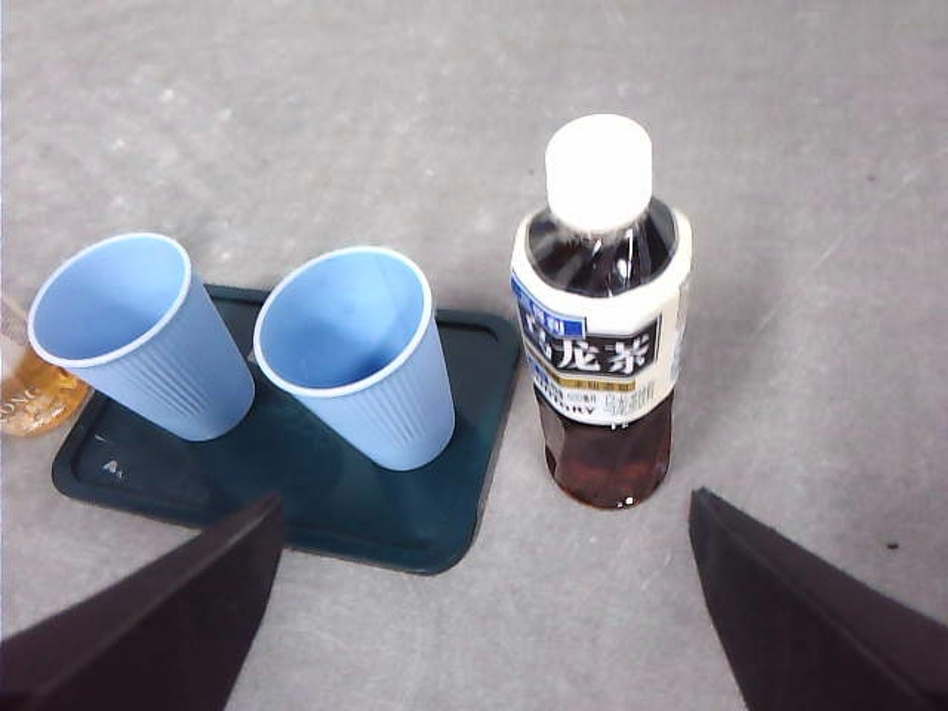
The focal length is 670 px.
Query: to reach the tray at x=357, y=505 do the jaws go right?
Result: No
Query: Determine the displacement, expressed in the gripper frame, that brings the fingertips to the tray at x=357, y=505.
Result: Left by 0.071 m, down by 0.140 m, forward by 0.209 m
